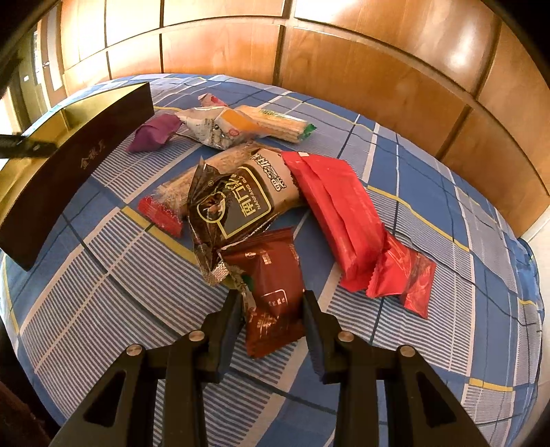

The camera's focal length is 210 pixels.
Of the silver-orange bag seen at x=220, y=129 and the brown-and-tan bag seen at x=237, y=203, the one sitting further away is the silver-orange bag.
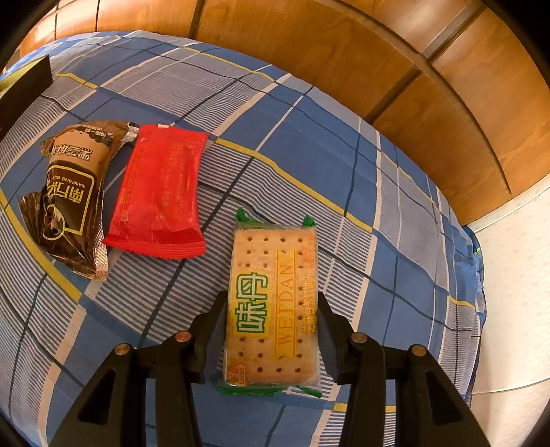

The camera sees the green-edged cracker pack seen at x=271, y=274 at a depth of 10.8 cm.
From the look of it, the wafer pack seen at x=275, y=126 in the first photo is 21.5 cm from the camera.
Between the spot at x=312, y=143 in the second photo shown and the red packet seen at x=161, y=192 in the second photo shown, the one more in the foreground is the red packet seen at x=161, y=192 in the second photo shown.
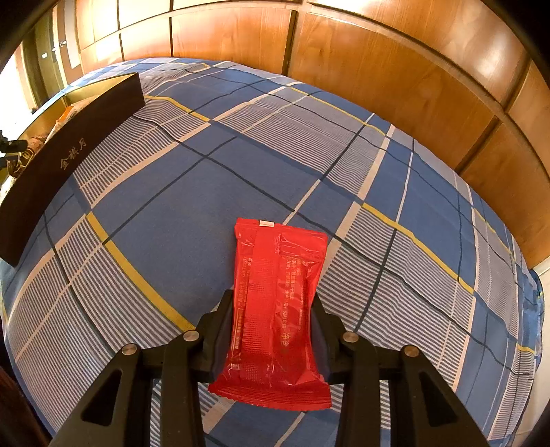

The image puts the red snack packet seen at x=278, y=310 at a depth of 10.3 cm.
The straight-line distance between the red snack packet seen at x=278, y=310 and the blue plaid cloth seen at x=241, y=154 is 14.1 cm.
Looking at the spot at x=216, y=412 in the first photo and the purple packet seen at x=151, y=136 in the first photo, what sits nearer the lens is the spot at x=216, y=412 in the first photo.
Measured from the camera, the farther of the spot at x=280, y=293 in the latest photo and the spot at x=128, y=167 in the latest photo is the spot at x=128, y=167 in the latest photo.
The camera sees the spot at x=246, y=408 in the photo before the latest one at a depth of 9.7 cm.
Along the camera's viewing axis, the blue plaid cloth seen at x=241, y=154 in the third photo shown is 18.0 cm out.
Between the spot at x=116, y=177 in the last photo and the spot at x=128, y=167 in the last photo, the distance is 1.5 cm.
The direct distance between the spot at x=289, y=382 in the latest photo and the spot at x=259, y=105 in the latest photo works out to 28.1 cm.
